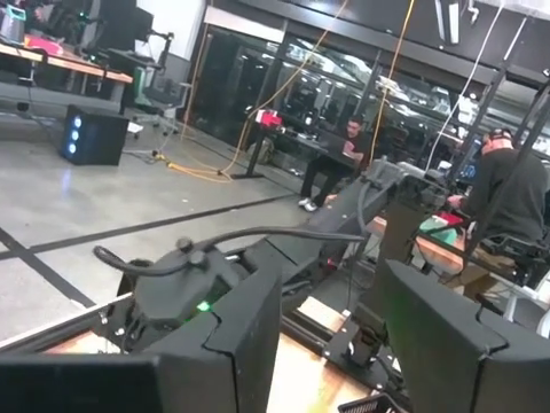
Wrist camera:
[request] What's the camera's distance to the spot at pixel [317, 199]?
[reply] Roughly 5035 mm.
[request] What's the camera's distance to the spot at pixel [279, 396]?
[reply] Roughly 589 mm.
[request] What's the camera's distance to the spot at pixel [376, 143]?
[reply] Roughly 4393 mm.
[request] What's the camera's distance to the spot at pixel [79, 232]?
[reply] Roughly 2613 mm.
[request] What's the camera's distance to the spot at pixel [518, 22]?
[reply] Roughly 3450 mm.
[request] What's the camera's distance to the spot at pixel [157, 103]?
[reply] Roughly 5277 mm.
